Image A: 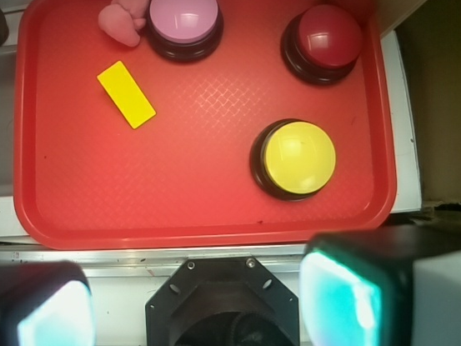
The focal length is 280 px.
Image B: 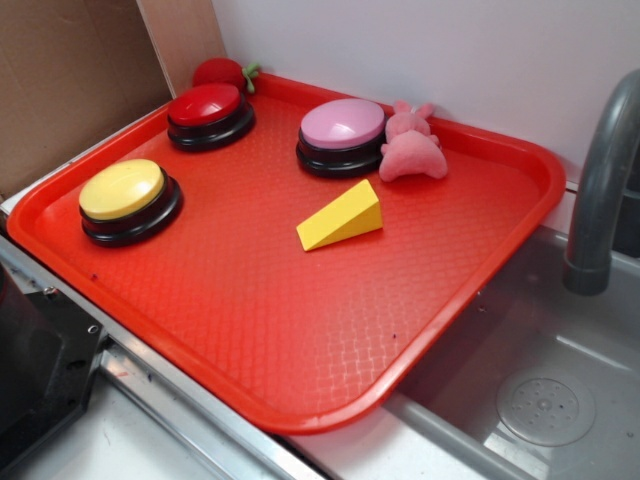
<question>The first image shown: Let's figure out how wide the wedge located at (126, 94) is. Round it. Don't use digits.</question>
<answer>Three centimetres.</answer>
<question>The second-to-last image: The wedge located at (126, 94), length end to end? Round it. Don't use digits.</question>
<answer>Six centimetres.</answer>
